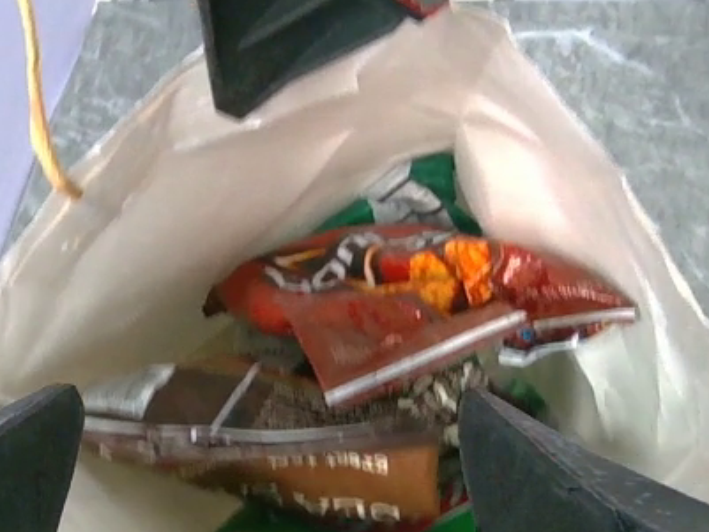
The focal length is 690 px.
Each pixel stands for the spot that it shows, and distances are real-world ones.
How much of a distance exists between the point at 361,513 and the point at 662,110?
40.8 centimetres

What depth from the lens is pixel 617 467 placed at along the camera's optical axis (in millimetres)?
101

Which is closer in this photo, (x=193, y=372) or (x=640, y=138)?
(x=193, y=372)

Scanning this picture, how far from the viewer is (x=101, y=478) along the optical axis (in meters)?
0.26

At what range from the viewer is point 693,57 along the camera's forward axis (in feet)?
1.81

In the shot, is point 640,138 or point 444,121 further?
point 640,138

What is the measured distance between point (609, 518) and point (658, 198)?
1.585 feet

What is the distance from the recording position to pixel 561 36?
1.920 ft

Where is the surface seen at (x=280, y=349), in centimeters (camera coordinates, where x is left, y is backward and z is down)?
(3.5, -32.0, 3.9)

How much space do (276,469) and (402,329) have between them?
0.255ft

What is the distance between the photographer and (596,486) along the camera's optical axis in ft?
0.30

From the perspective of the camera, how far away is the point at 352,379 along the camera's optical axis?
26.6 centimetres

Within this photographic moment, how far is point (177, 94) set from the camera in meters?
0.26

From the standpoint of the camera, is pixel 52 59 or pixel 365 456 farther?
pixel 52 59

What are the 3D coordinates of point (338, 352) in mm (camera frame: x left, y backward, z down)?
(7, -274, 35)

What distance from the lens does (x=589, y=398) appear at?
13.50 inches

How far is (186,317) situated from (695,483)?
0.884 ft
